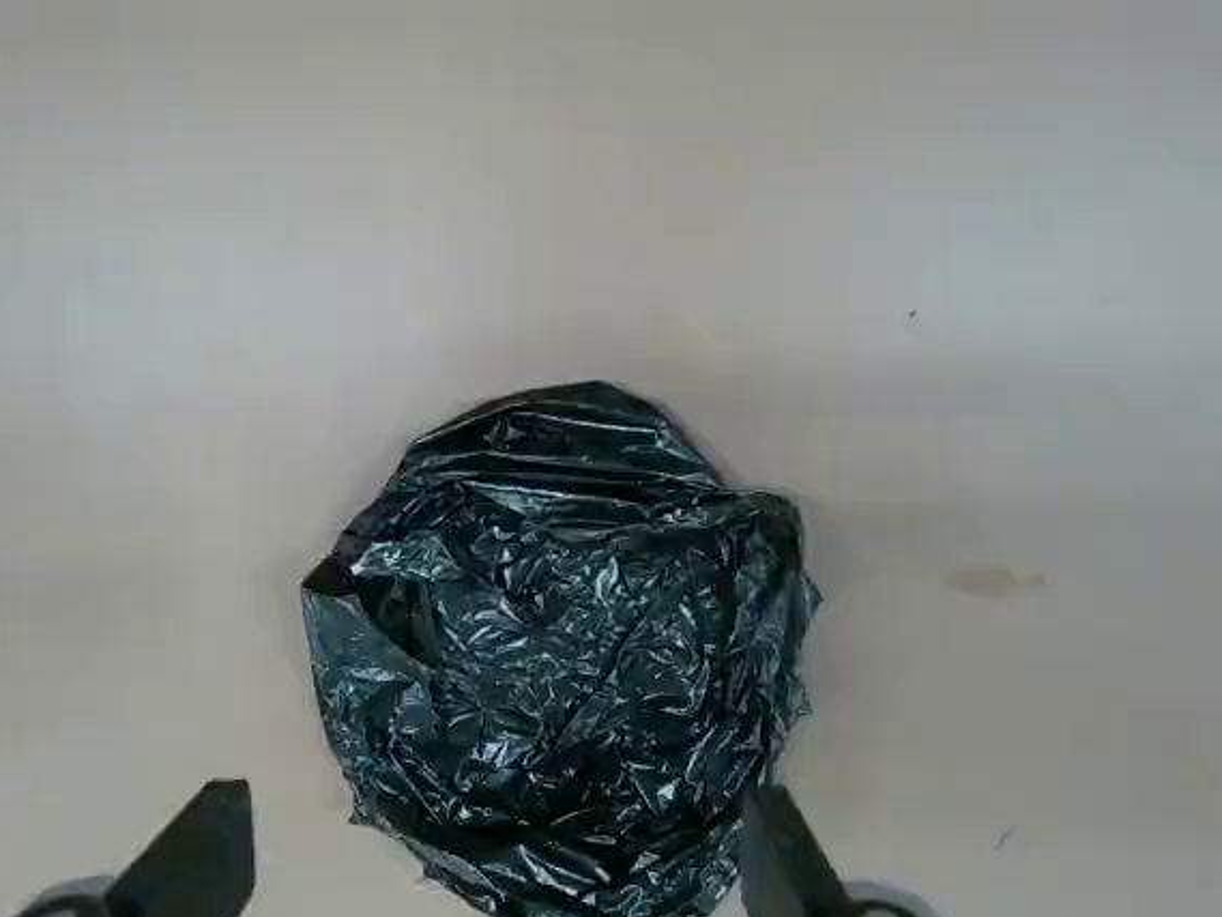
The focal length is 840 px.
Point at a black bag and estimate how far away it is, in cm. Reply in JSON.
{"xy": [555, 628], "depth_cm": 56.4}
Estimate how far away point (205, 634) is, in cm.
58.5
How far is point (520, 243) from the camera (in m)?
0.53
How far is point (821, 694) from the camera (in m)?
0.60
